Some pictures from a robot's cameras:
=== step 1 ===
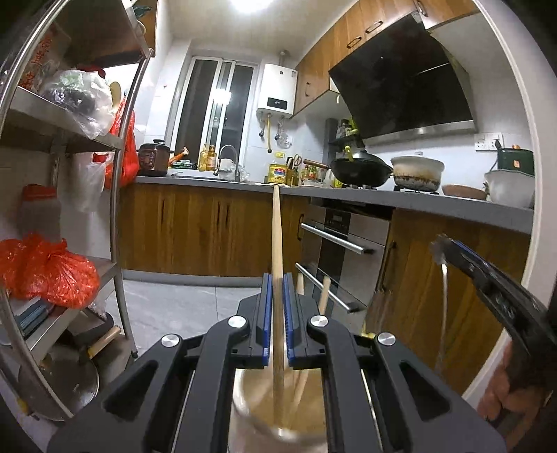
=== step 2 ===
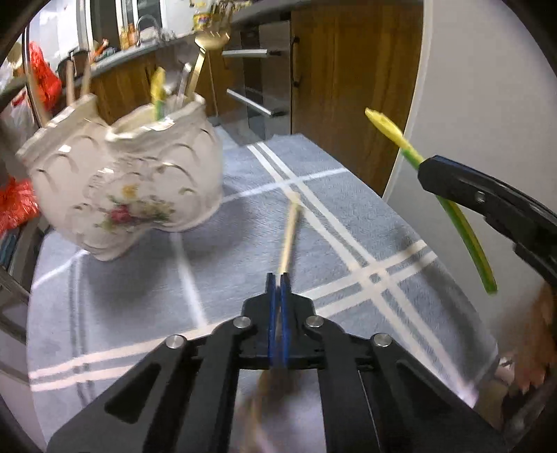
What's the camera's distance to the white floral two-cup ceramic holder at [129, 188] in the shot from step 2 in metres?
0.125 metres
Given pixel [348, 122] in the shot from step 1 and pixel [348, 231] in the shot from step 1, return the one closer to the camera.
Pixel [348, 231] in the shot from step 1
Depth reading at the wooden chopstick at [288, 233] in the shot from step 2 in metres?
0.172 metres
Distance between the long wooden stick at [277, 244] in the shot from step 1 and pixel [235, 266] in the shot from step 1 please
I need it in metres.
1.484 metres
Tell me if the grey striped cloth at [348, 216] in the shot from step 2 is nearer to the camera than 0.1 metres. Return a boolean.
False
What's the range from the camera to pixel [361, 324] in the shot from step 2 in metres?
0.122 metres
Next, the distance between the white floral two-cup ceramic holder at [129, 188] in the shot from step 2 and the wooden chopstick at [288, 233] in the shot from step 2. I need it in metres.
0.128 metres
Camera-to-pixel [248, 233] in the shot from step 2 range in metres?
0.173 metres
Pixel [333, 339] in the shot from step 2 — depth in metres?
0.067 metres
